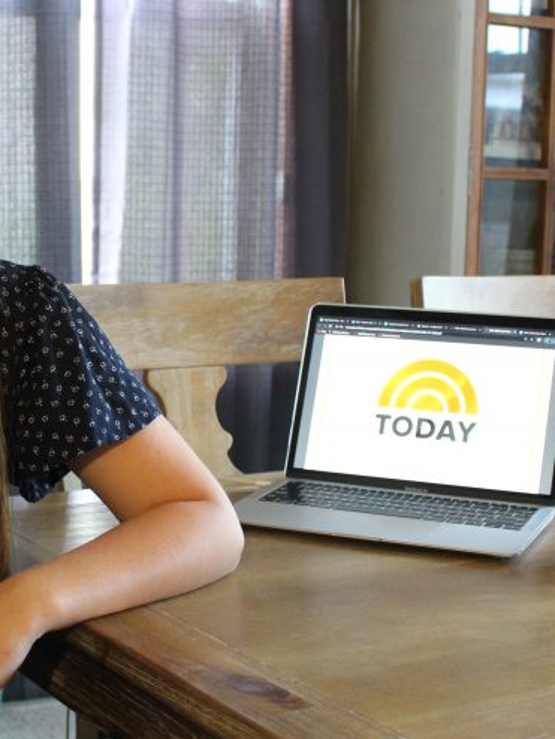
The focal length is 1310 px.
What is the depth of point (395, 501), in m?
1.259
